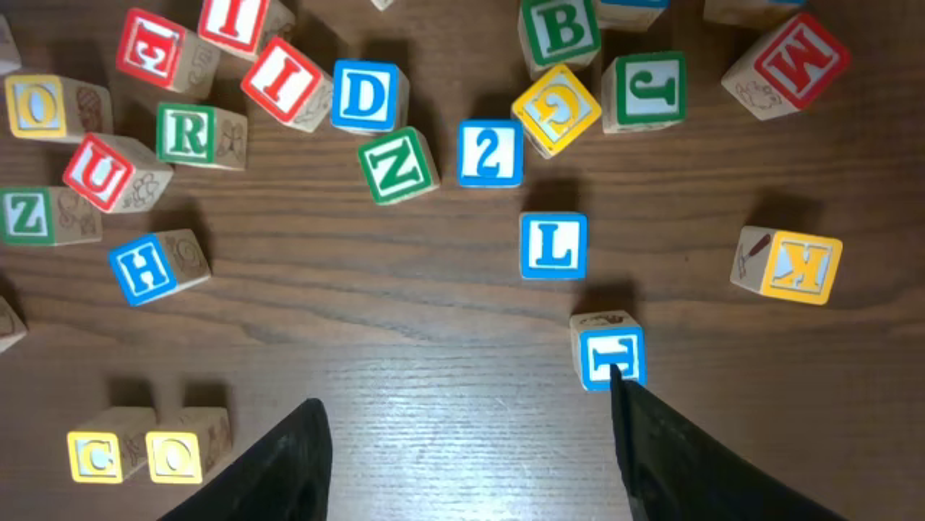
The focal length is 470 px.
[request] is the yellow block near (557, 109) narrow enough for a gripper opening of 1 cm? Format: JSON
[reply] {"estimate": false}
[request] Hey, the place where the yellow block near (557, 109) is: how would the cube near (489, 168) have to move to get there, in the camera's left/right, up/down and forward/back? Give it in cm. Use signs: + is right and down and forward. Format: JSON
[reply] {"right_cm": 3.0, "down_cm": -2.5, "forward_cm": -0.7}
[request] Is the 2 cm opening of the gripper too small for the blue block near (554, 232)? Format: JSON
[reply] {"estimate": true}
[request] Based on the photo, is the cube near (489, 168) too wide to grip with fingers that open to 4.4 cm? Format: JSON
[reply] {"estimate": false}
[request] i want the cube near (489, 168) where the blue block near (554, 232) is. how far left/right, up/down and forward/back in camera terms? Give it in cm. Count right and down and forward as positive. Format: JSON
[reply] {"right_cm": 3.0, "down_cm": 2.9, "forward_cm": 0.1}
